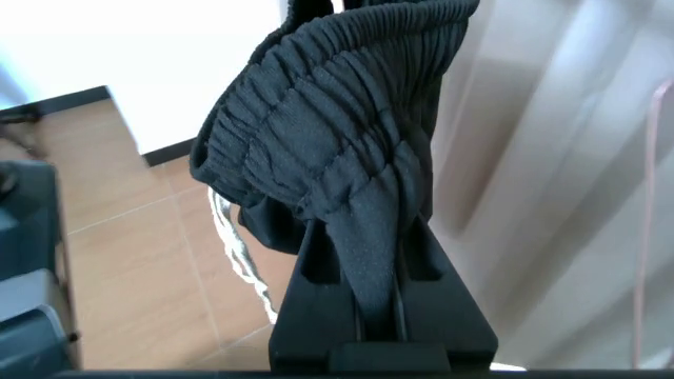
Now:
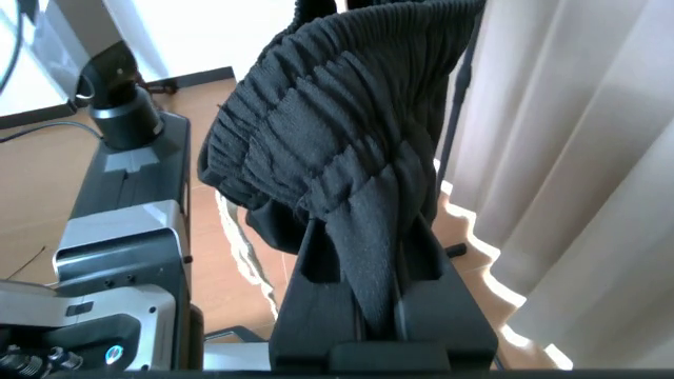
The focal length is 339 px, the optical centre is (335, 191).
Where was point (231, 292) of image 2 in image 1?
[144, 339]
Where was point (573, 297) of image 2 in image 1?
[475, 271]
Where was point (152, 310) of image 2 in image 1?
out of view
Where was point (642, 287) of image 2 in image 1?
[524, 253]
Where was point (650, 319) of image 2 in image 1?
[532, 278]
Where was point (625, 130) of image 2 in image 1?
[492, 123]
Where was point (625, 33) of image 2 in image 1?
[479, 41]
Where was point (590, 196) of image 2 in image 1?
[475, 182]
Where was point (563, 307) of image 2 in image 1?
[469, 281]
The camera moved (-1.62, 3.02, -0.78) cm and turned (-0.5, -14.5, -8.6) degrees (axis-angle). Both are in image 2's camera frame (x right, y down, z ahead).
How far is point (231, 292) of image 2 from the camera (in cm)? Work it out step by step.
Match in image 1: (144, 339)
Lens distortion: small
Corrected for the turn = (144, 339) rotated by (0.5, 14.5, 8.6) degrees = (228, 299)
Parallax in y = 299 − 292 = 7 px, too small to triangulate
Depth ≈ 134.4 cm
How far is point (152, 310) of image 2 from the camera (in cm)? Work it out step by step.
Match in image 1: out of view, so can't triangulate
Depth ≈ 36.4 cm
